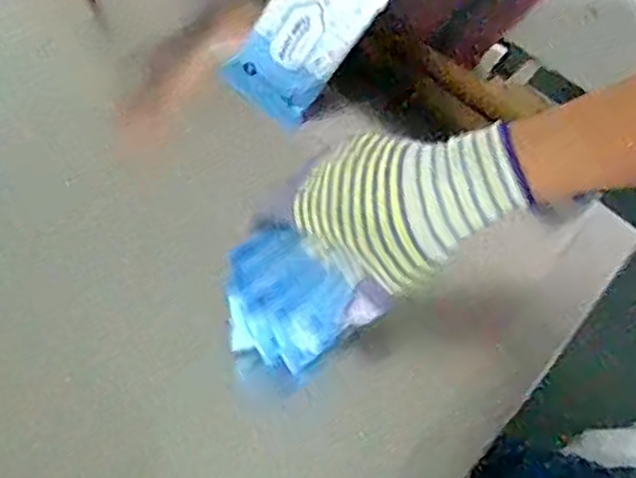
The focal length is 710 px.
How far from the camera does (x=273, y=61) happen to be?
0.576 metres

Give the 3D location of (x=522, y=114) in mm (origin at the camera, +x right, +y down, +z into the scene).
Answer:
(169, -107, 575)

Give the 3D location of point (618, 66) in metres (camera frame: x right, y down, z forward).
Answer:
(0.268, -0.157, 0.614)

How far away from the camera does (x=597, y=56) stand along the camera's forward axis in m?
0.623

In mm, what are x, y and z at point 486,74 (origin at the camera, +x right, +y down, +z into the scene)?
(133, -133, 544)

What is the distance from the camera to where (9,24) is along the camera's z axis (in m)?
1.213

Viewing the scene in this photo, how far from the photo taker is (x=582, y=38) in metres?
0.623

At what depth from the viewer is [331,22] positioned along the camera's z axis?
0.554m

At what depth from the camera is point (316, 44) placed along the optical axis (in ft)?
1.839

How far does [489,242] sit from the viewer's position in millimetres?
609

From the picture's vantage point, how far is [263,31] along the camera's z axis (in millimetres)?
577

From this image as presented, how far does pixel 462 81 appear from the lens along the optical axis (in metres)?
0.613
